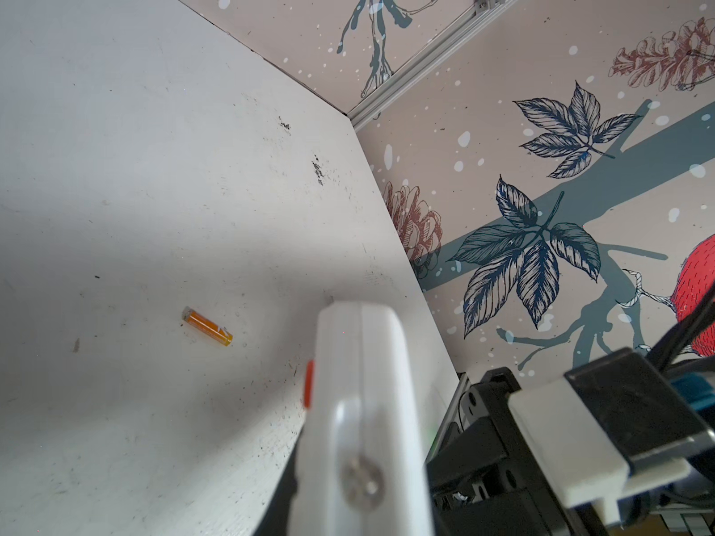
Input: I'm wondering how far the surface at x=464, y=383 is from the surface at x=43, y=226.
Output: Estimated: 31.1 inches.
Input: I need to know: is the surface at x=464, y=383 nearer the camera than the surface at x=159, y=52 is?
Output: No.
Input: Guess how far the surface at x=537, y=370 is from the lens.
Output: It's about 28.1 inches away.
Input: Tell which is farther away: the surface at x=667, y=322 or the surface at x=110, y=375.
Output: Looks like the surface at x=667, y=322.
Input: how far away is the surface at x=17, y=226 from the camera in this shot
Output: Estimated at 7.2 inches.
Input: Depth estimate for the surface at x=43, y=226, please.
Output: 7.6 inches.
